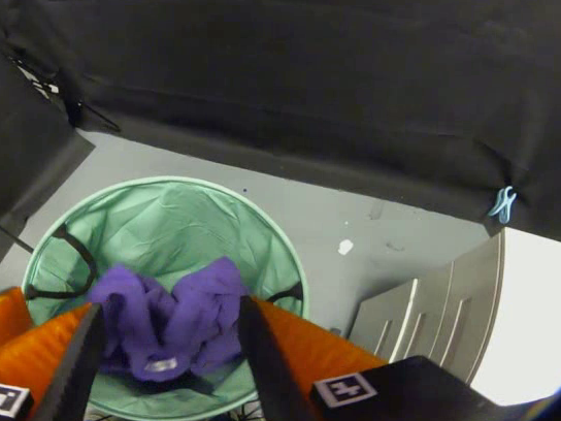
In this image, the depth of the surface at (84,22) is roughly 569 millimeters.
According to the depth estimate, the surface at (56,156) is 867 millimeters from the camera.
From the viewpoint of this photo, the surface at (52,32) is 602 millimeters away.
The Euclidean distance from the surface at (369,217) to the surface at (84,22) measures 931 millimeters.
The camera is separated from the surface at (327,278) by 803 millimeters.
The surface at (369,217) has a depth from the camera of 887 millimeters.
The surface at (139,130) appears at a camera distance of 949 millimeters.
